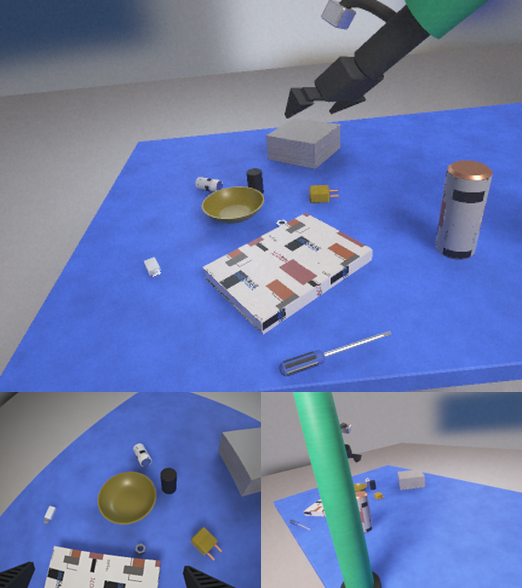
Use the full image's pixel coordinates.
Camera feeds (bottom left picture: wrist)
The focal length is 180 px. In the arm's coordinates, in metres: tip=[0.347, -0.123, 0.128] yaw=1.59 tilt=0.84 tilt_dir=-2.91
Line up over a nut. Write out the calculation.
Nut: pixel (138, 546)
Going straight down, the gripper lands at: (143, 583)
Offset right in the image ~ -0.009 m
Offset up in the image ~ 0.065 m
Image right, in the arm's axes = (cos(yaw), sin(yaw)) = (cos(1.59), sin(1.59)) = (-0.019, 1.000)
Image up, in the arm's axes = (-sin(yaw), cos(yaw)) = (-1.000, -0.019)
Move = offset right * image right + offset up * image up = -0.009 * (-0.019, 1.000) + 0.065 * (-1.000, -0.019) = (-0.065, -0.010) m
Target = tip + move = (0.347, -0.123) + (-0.065, -0.010) = (0.282, -0.133) m
Distance to move = sqrt((-0.065)**2 + (-0.010)**2) = 0.066 m
Lined up before moving (within 0.02 m)? 0.066 >= 0.02, so no
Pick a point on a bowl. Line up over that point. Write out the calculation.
Bowl: pixel (127, 497)
Going straight down, the gripper lands at: (143, 583)
Offset right in the image ~ -0.031 m
Offset up in the image ~ 0.166 m
Image right, in the arm's axes = (cos(yaw), sin(yaw)) = (cos(1.59), sin(1.59)) = (-0.019, 1.000)
Image up, in the arm's axes = (-sin(yaw), cos(yaw)) = (-1.000, -0.019)
Move = offset right * image right + offset up * image up = -0.031 * (-0.019, 1.000) + 0.166 * (-1.000, -0.019) = (-0.165, -0.034) m
Target = tip + move = (0.347, -0.123) + (-0.165, -0.034) = (0.182, -0.157) m
Distance to move = sqrt((-0.165)**2 + (-0.034)**2) = 0.168 m
Lined up before moving (within 0.02 m)? 0.168 >= 0.02, so no
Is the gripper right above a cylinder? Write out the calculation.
Cylinder: pixel (168, 480)
Going straight down, the gripper lands at: (143, 583)
Offset right in the image ~ 0.052 m
Offset up in the image ~ 0.166 m
Image right, in the arm's axes = (cos(yaw), sin(yaw)) = (cos(1.59), sin(1.59)) = (-0.019, 1.000)
Image up, in the arm's axes = (-sin(yaw), cos(yaw)) = (-1.000, -0.019)
Move = offset right * image right + offset up * image up = 0.052 * (-0.019, 1.000) + 0.166 * (-1.000, -0.019) = (-0.167, 0.049) m
Target = tip + move = (0.347, -0.123) + (-0.167, 0.049) = (0.180, -0.074) m
Distance to move = sqrt((-0.167)**2 + 0.049**2) = 0.174 m
Lined up (within 0.02 m)? 0.174 >= 0.02, so no
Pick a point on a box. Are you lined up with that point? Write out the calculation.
Box: pixel (254, 459)
Going straight down, the gripper lands at: (143, 583)
Offset right in the image ~ 0.226 m
Offset up in the image ~ 0.189 m
Image right, in the arm's axes = (cos(yaw), sin(yaw)) = (cos(1.59), sin(1.59)) = (-0.019, 1.000)
Image up, in the arm's axes = (-sin(yaw), cos(yaw)) = (-1.000, -0.019)
Move = offset right * image right + offset up * image up = 0.226 * (-0.019, 1.000) + 0.189 * (-1.000, -0.019) = (-0.193, 0.222) m
Target = tip + move = (0.347, -0.123) + (-0.193, 0.222) = (0.154, 0.099) m
Distance to move = sqrt((-0.193)**2 + 0.222**2) = 0.294 m
Lined up (within 0.02 m)? 0.294 >= 0.02, so no
